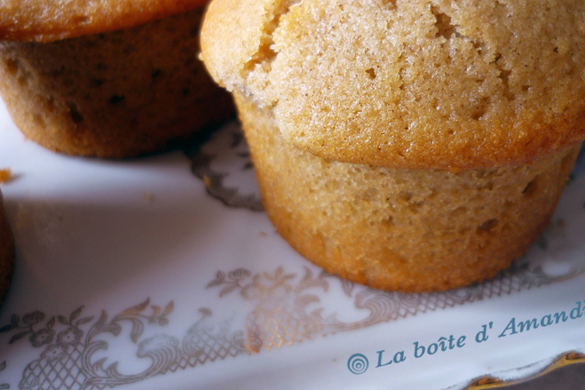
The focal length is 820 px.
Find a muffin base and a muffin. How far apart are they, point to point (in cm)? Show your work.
Muffin base: pixel (402, 213), depth ~ 14.3 cm
Muffin: pixel (417, 83), depth ~ 13.0 cm
Difference in the image plane ~ 2.2 cm
Depth difference = 14.3 - 13.0 = 1.3 cm
Straight-line distance = sqrt(difference in the image plane**2 + depth difference**2) = sqrt(2.2**2 + 1.3**2) = 2.6 cm
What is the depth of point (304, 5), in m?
0.137
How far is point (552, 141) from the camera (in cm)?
13.2
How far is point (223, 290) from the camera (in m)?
0.155
